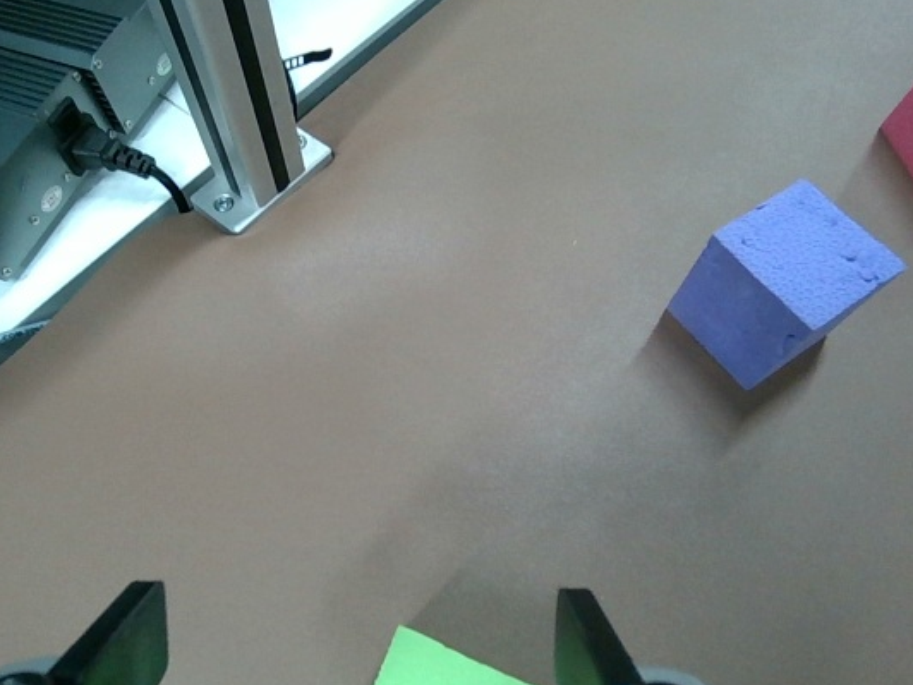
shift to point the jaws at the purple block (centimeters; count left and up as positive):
-18.1, 9.6
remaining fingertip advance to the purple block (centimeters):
13.4
